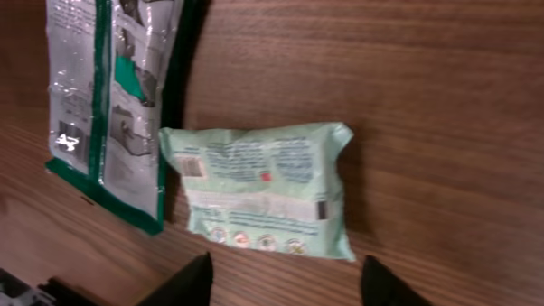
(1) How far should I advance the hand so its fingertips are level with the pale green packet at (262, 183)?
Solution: 7.3 centimeters.
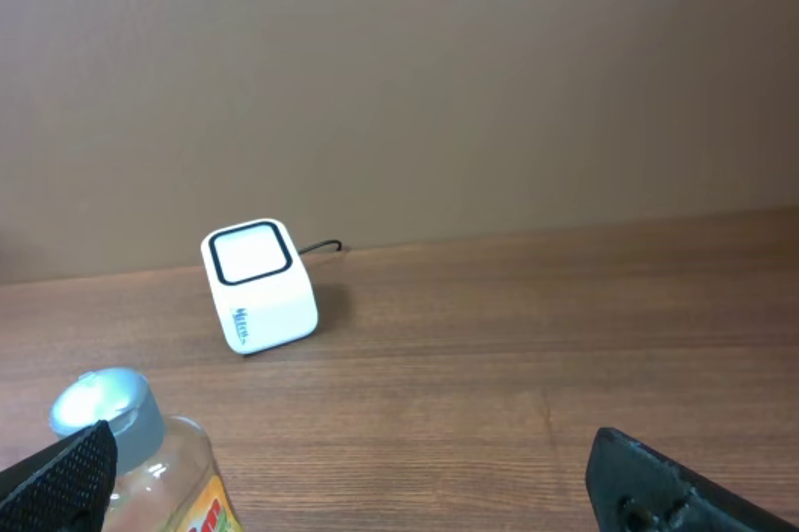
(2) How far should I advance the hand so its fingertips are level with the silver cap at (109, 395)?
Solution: 5.6 centimeters.
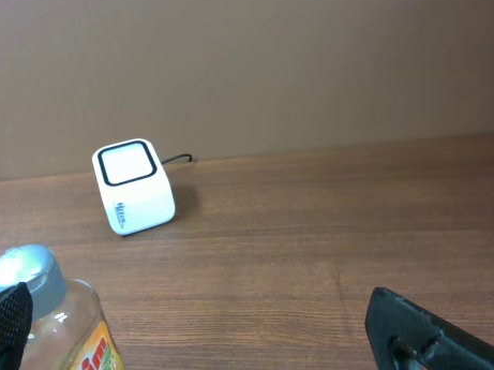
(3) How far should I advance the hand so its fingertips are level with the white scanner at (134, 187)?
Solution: 33.2 centimeters.
